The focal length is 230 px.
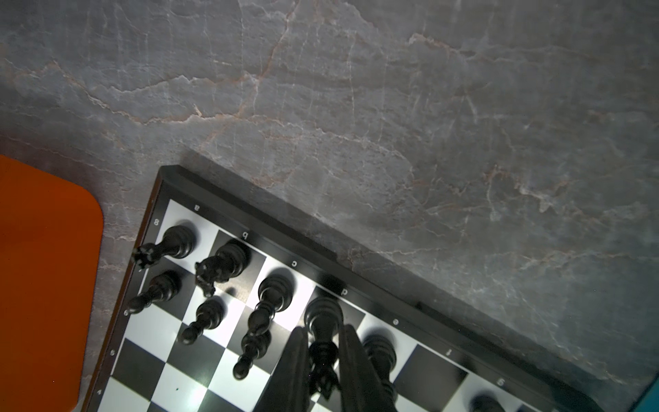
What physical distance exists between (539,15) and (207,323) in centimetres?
22.8

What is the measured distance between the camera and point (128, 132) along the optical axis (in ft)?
0.489

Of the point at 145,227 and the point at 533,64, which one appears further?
the point at 145,227

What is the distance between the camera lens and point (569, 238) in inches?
4.96

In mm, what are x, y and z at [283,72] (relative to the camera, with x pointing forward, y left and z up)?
(132, 22, 71)

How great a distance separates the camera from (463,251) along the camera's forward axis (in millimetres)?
134

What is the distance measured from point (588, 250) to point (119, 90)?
289 mm

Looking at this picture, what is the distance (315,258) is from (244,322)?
0.189ft

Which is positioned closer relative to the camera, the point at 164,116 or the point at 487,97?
the point at 487,97

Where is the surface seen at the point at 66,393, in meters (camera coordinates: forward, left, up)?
(0.173, 0.193, -0.133)

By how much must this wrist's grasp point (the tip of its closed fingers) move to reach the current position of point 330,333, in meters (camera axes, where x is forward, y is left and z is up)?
(0.006, -0.005, -0.002)

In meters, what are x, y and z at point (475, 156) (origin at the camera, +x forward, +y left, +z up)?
(0.126, -0.084, 0.025)

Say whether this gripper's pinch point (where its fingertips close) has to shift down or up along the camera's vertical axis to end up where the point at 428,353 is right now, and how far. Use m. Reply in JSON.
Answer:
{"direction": "down", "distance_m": 0.026}

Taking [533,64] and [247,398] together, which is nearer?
[533,64]

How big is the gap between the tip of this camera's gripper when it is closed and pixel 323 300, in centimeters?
2.2

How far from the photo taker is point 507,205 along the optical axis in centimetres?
12.7

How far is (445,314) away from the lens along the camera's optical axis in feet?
0.458

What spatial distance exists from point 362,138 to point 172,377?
0.187 metres

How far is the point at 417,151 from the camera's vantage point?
129mm

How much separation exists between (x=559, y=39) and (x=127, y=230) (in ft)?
0.895

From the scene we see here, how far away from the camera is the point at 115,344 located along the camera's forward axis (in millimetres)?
153

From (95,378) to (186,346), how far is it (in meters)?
0.079

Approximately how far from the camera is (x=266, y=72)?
0.134 metres

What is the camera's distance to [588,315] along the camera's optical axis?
0.130m

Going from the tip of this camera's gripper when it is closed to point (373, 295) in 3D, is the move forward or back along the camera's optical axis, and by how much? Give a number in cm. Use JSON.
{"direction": "forward", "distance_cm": 3.3}
